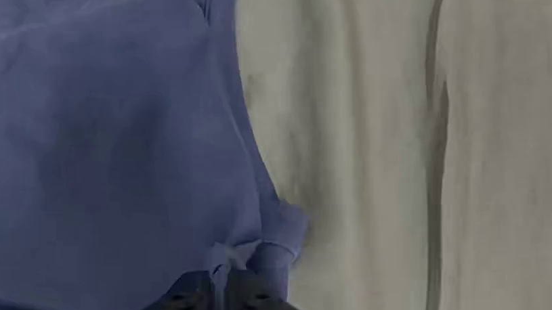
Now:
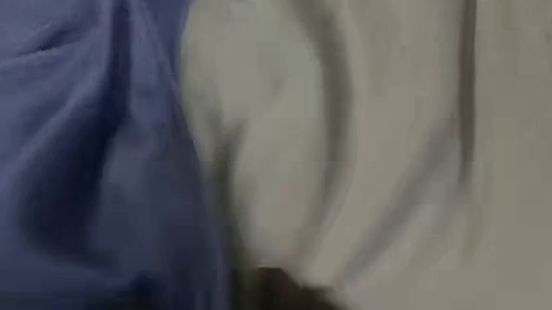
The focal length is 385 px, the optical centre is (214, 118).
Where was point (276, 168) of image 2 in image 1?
[295, 78]
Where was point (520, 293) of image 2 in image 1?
[460, 184]
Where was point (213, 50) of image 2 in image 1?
[259, 3]
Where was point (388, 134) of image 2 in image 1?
[371, 67]
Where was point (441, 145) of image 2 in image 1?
[407, 79]
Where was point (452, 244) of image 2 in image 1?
[409, 140]
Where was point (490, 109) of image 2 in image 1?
[446, 63]
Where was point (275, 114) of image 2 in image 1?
[297, 46]
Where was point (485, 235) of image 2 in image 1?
[434, 140]
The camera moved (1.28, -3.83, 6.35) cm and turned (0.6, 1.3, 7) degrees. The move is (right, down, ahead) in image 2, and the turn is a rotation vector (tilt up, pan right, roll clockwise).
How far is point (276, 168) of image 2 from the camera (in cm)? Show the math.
Same point in image 1: (295, 78)
Lens distortion: small
With the camera's turn undone = (295, 78) rotated by (-0.6, -1.3, -7) degrees = (281, 73)
Shift in y = 73 - 168 = -95 px
Pixels from centre = 73 - 118 = -45 px
Depth = (focal length * move down - pixels from centre * move ahead) / shift = (385 * (-3.83) - (-45) * 6.35) / (-95) = (-1474.55 - (-285.75)) / (-95) = -1188.8 / (-95) = 12.5 cm
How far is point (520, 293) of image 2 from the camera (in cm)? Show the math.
Same point in image 1: (460, 184)
Lens distortion: too large to triangulate
Estimated depth ~ 9.0 cm
